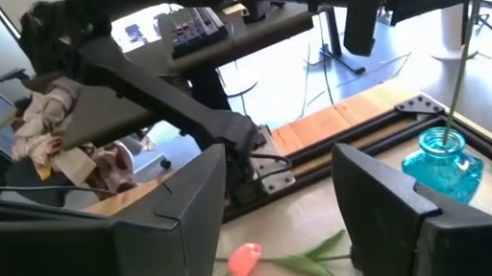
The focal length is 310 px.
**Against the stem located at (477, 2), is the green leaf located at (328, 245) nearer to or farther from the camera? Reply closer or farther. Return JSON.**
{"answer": "farther"}

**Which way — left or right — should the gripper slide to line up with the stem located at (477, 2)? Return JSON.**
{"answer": "right"}

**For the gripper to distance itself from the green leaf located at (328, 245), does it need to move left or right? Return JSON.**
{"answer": "left"}

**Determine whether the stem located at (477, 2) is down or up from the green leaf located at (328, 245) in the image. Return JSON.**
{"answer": "up"}

